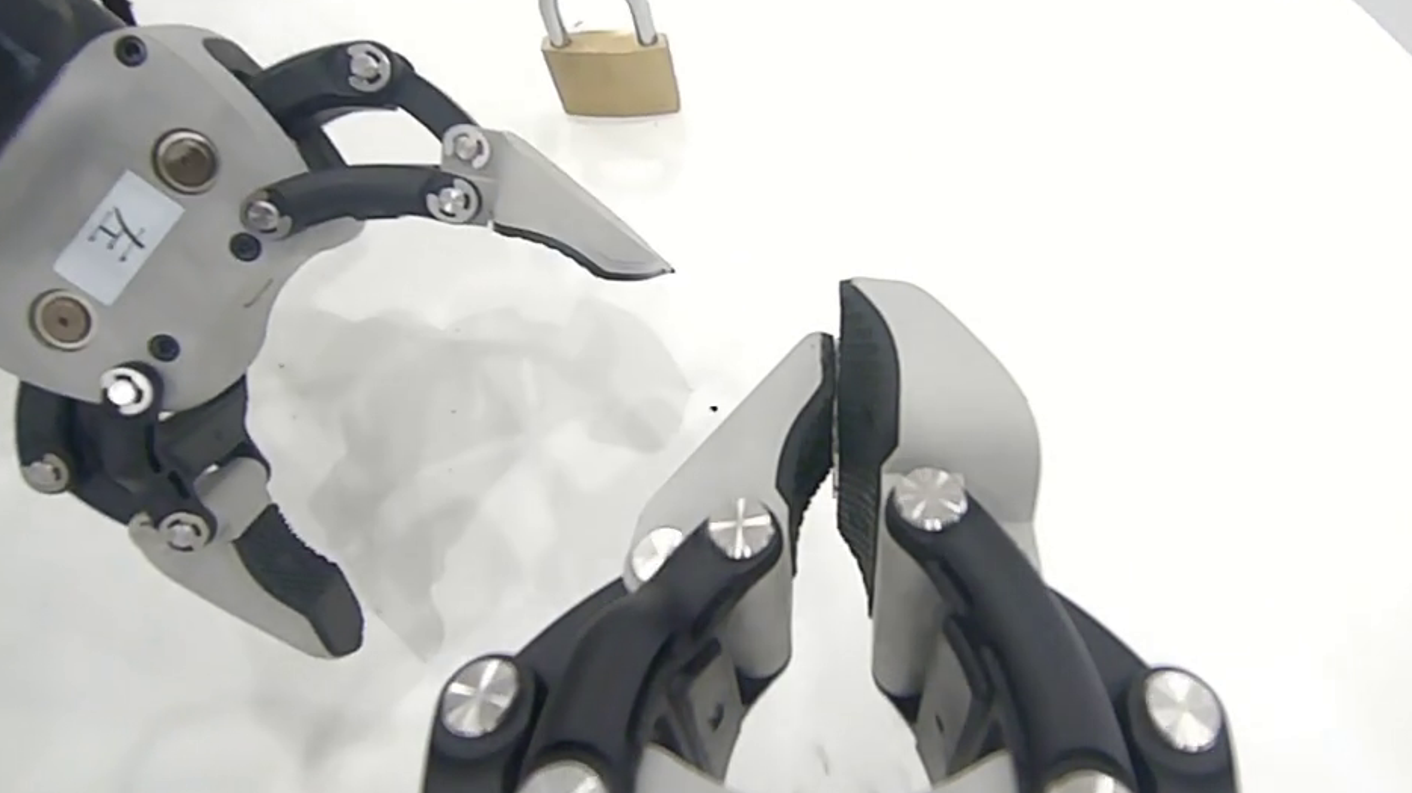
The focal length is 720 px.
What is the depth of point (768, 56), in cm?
28.8
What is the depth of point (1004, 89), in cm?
27.9
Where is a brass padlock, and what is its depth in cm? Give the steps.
Location: (605, 68)
Endpoints: (543, 51), (655, 28)
Size in pixels = √((655 − 543)² + (51 − 28)²) = 114 px
Real size ≈ 4.2 cm
Distance = focal length × real size ÷ size in pixels = 720 × 4.2 ÷ 114 = 26.5 cm
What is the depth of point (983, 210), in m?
0.251
